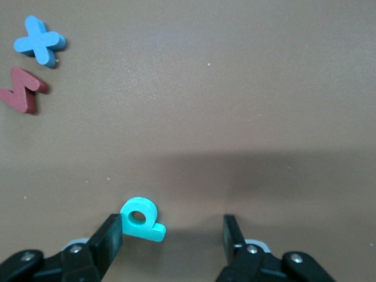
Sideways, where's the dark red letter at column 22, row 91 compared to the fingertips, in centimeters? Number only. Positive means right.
-9.8
